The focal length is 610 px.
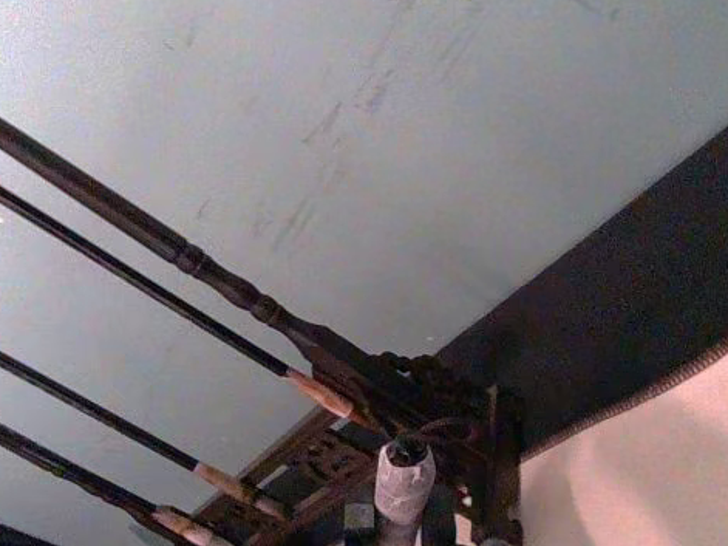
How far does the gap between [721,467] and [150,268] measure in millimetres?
441

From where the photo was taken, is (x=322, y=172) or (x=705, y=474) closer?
(x=705, y=474)

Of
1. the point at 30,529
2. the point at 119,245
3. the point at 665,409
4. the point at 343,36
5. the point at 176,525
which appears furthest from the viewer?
the point at 30,529

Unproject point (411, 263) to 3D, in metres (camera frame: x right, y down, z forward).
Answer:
(0.036, -0.007, 0.463)

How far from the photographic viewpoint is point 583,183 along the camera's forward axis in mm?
393

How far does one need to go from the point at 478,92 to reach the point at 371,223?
12.2cm

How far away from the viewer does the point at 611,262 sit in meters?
0.36

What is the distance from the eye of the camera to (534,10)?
1.103 ft

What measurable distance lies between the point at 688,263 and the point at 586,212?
0.351ft

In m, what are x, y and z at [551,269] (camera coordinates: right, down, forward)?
(0.130, -0.002, 0.422)

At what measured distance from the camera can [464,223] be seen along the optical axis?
16.93 inches

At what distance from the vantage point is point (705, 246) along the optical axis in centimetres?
30.2

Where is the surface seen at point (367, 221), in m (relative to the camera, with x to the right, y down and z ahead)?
(0.002, -0.037, 0.447)

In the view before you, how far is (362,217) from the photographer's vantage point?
0.45m

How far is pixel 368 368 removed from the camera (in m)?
0.30

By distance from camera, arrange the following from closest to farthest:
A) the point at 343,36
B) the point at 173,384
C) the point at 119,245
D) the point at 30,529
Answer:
the point at 343,36 → the point at 119,245 → the point at 173,384 → the point at 30,529

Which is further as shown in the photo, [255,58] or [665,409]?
[255,58]

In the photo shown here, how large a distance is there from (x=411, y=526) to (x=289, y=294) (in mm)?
372

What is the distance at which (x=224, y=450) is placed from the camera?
26.96 inches

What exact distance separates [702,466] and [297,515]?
0.26 metres

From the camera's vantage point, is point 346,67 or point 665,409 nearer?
point 665,409

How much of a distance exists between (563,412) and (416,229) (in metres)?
0.17

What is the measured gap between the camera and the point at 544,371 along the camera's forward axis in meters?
0.36
